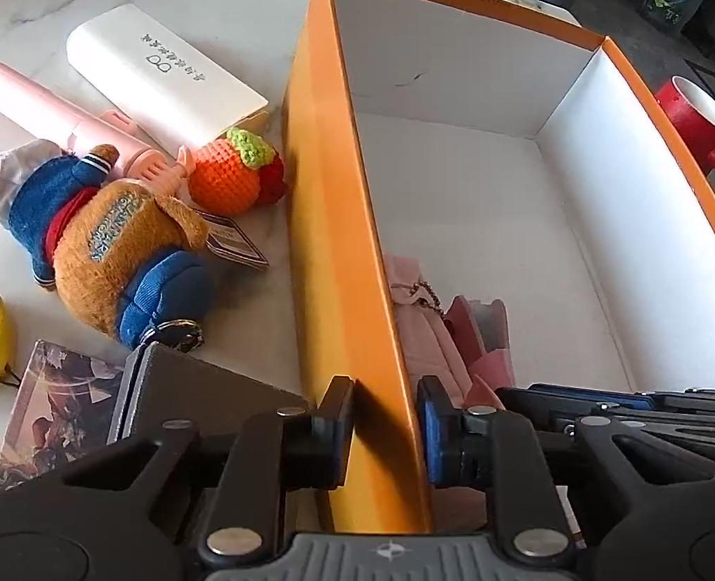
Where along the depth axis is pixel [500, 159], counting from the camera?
approximately 0.343 meters
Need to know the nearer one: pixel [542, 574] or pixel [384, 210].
pixel [542, 574]
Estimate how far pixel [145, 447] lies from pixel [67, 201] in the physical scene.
approximately 0.145 meters
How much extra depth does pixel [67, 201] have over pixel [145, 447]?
approximately 0.102 meters
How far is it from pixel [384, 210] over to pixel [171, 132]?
approximately 0.129 meters
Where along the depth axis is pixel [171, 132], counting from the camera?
approximately 0.259 meters
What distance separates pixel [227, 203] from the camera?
approximately 0.239 meters
